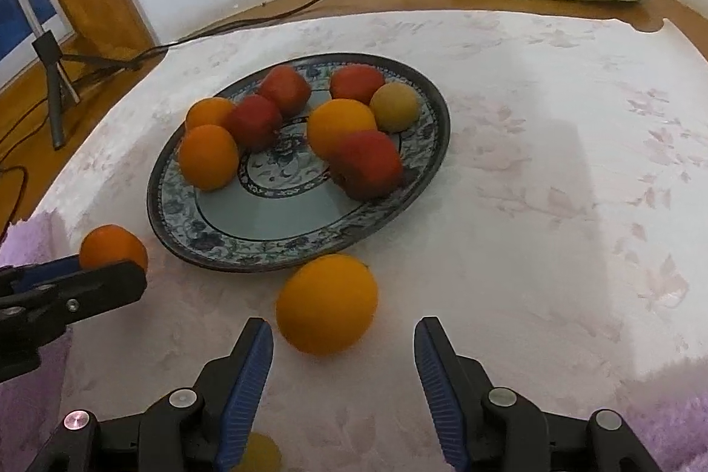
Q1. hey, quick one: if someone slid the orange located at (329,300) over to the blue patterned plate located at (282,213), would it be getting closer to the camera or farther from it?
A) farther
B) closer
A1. A)

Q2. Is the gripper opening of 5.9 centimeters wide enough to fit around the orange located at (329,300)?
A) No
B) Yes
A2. B)

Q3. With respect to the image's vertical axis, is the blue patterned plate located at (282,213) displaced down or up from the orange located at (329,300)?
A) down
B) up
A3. B)

